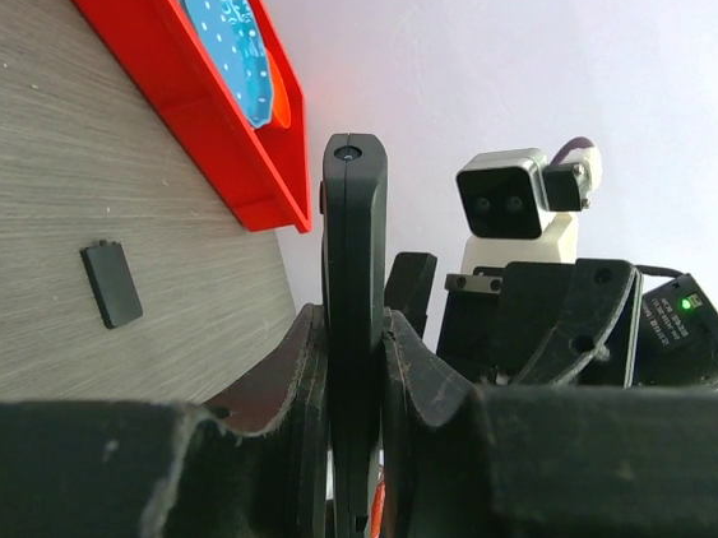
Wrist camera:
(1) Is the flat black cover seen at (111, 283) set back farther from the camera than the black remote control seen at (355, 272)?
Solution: yes
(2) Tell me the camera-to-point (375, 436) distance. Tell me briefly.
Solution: The depth is 121 millimetres.
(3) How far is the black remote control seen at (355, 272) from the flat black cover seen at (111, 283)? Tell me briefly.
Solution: Around 297 millimetres.
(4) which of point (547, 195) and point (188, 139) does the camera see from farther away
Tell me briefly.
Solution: Point (188, 139) is more distant.
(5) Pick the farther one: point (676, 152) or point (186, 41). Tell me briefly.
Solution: Point (676, 152).
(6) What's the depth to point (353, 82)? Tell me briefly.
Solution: The camera is 752 millimetres from point (353, 82).
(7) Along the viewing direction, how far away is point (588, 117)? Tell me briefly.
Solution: Somewhere near 705 millimetres.
